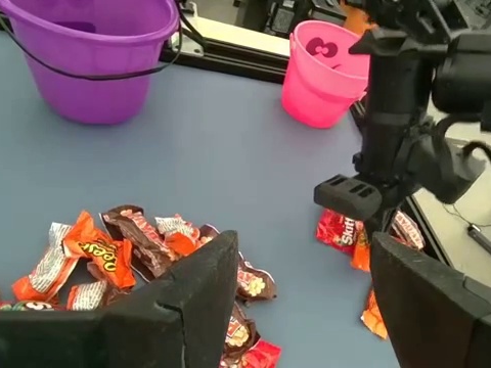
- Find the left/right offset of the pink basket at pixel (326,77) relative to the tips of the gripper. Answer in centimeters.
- About 6.0 cm to the right, I think.
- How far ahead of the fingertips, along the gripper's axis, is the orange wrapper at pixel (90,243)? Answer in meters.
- Something like 0.139 m.
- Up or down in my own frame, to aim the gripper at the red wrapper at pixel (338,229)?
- In the gripper's frame, the vertical direction toward the red wrapper at pixel (338,229) is down.
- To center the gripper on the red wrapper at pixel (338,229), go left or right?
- From what I can see, right.
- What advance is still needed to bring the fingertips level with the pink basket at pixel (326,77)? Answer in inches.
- 15.4 in along the approach axis.
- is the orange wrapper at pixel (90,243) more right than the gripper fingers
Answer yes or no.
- No.
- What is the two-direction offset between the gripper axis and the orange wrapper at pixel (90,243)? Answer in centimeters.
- You'd move 16.2 cm to the left and 8.3 cm down.
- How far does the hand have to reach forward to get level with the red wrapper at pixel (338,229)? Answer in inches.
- 10.7 in forward.
